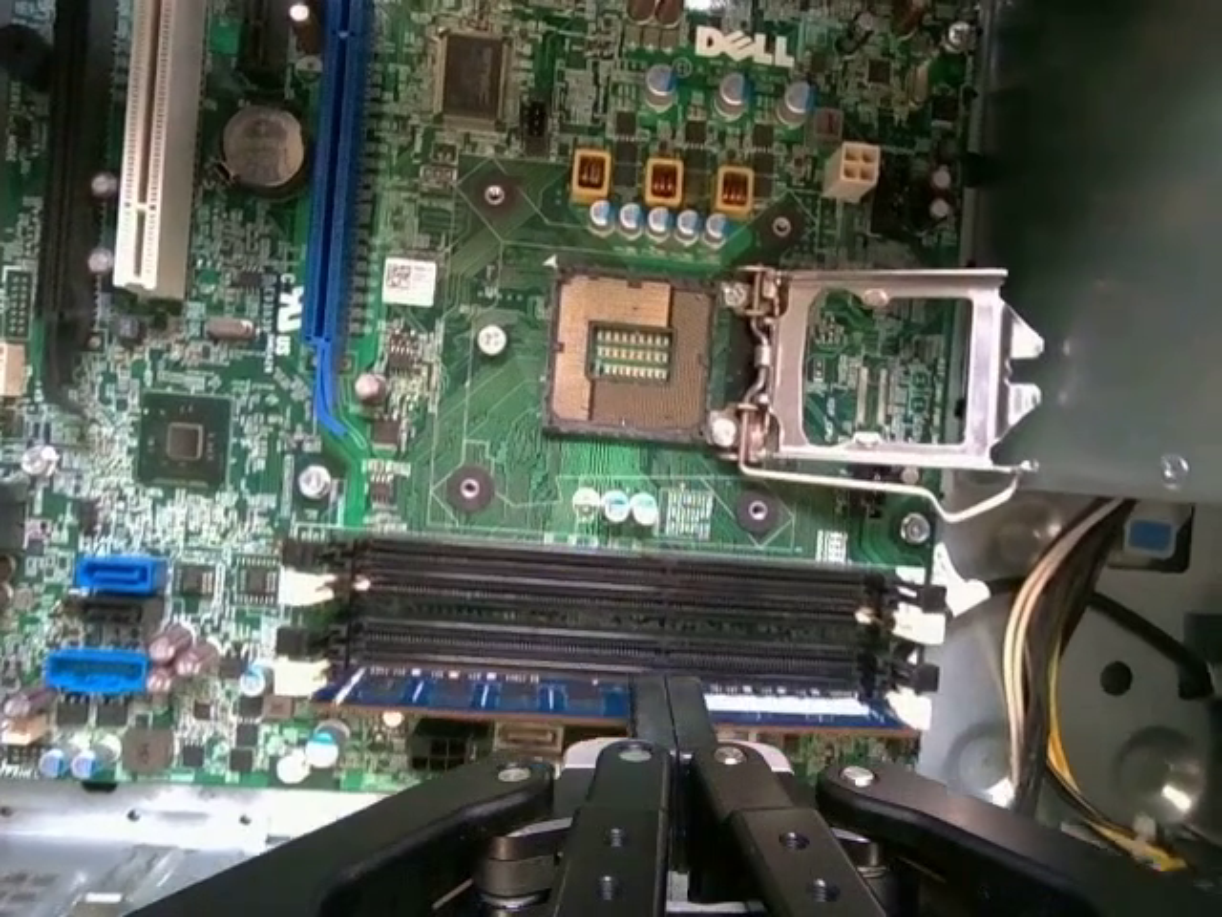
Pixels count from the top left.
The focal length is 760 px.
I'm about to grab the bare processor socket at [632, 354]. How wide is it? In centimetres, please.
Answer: 3.9
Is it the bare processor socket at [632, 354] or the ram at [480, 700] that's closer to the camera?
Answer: ram
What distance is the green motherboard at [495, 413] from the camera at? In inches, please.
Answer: 7.6
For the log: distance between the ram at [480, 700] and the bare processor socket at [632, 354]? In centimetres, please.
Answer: 9.2
